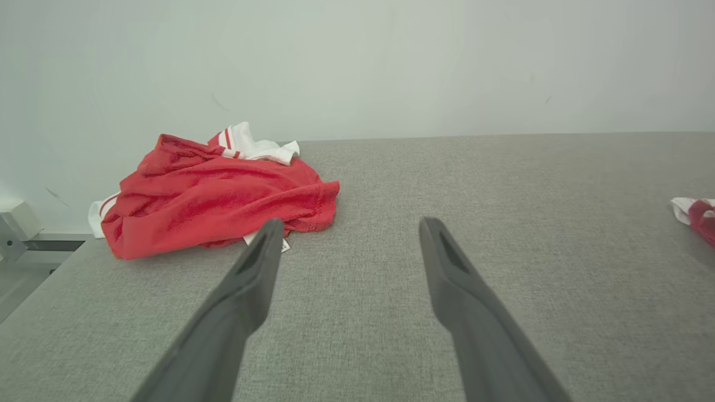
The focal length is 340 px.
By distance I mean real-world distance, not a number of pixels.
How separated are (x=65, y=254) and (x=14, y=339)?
0.632 m

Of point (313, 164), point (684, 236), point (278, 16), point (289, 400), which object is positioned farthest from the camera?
point (278, 16)

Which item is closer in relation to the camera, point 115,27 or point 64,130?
point 115,27

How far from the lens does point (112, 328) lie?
212mm

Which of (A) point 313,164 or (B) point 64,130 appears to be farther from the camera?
(B) point 64,130

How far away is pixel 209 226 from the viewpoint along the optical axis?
0.246 m

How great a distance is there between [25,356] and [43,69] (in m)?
0.636

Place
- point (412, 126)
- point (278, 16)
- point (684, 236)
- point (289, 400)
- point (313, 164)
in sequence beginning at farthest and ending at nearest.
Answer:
1. point (412, 126)
2. point (278, 16)
3. point (313, 164)
4. point (684, 236)
5. point (289, 400)

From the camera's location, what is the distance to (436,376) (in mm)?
172

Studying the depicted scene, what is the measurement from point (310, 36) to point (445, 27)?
21.4cm

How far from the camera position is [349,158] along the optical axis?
0.391 m

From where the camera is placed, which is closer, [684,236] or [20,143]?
[684,236]

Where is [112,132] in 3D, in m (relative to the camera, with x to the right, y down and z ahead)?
(-0.486, -0.138, 0.641)

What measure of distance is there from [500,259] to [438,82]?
0.419 m

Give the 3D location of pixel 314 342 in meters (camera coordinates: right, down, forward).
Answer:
(-0.025, 0.084, 0.191)

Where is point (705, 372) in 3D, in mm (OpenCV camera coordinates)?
(184, 90, 163)

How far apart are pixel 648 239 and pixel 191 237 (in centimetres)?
33.8

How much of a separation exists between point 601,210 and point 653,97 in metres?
0.463

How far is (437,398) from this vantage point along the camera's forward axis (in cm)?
16.3

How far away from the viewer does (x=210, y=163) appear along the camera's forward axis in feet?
0.938

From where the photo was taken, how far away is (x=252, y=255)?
0.297 feet

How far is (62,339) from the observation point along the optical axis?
0.210 meters

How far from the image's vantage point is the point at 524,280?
216mm
